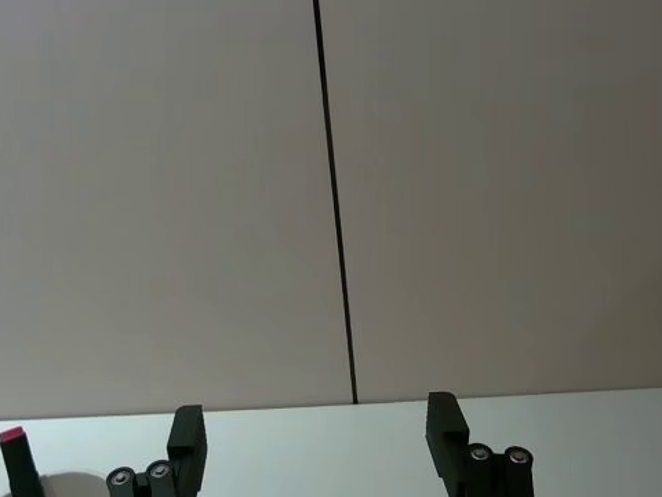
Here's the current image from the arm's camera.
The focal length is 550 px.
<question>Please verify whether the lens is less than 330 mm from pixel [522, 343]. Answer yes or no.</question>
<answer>No</answer>
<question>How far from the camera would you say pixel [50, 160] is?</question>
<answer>427 mm</answer>
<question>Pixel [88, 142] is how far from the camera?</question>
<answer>420 mm</answer>
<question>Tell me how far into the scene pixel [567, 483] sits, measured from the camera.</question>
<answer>416 mm</answer>
